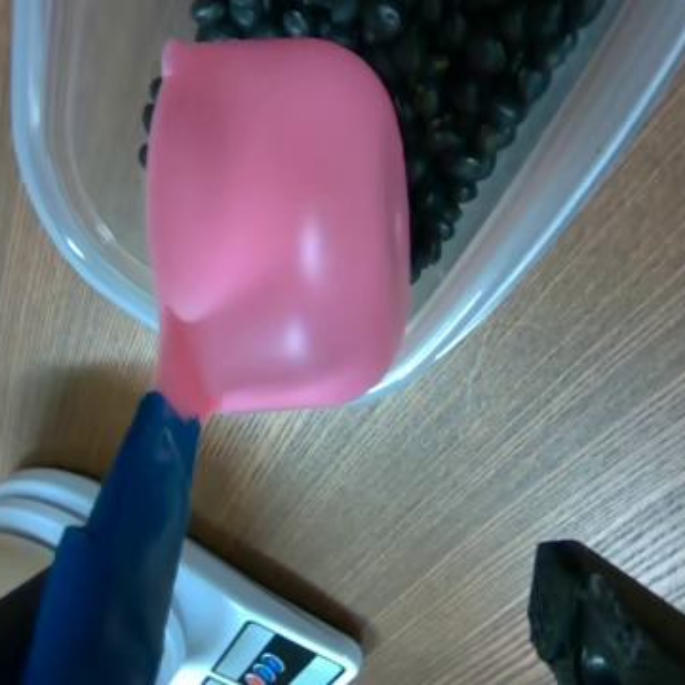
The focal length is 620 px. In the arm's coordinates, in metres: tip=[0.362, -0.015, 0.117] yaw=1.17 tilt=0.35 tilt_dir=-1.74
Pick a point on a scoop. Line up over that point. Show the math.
Scoop: pixel (274, 183)
Where the gripper would land: (419, 386)
Offset right in the image ≈ -0.020 m
Offset up in the image ≈ 0.050 m
Image right, in the arm's axes = (cos(yaw), sin(yaw)) = (cos(1.17), sin(1.17)) = (0.390, 0.921)
Image up, in the arm's axes = (-sin(yaw), cos(yaw)) = (-0.921, 0.390)
Move = offset right × image right + offset up × image up = -0.020 × (0.390, 0.921) + 0.050 × (-0.921, 0.390) = (-0.054, 0.001) m
New position = tip + move = (0.362, -0.015) + (-0.054, 0.001) = (0.308, -0.014) m
Length of the move = √((-0.054)² + 0.001²) = 0.054 m
Lined up to begin with (within 0.02 m)? 0.054 ≥ 0.02, so no
